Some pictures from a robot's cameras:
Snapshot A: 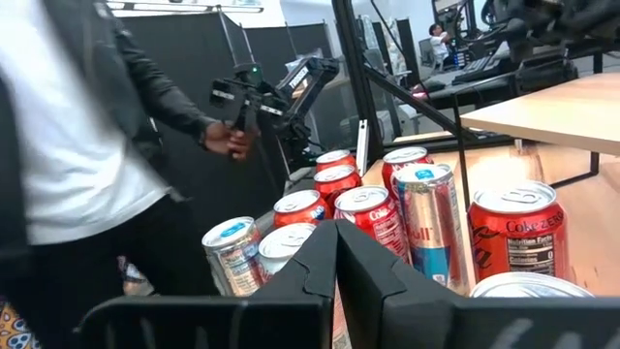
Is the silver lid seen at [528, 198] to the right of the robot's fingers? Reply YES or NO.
YES
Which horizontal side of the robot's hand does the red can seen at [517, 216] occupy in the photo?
Right
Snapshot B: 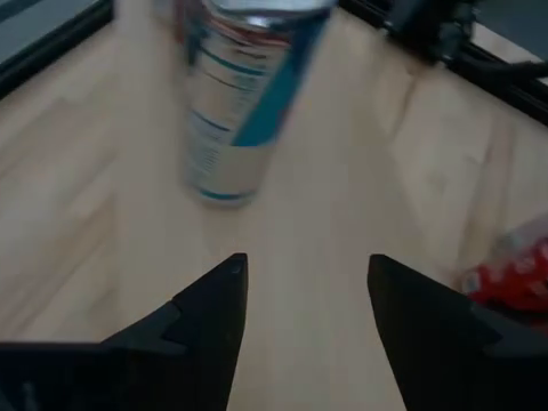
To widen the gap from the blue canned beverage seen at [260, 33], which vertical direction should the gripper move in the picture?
Down
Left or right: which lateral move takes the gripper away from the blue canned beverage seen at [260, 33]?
Right
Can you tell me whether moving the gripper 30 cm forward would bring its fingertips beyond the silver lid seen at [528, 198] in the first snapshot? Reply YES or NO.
YES
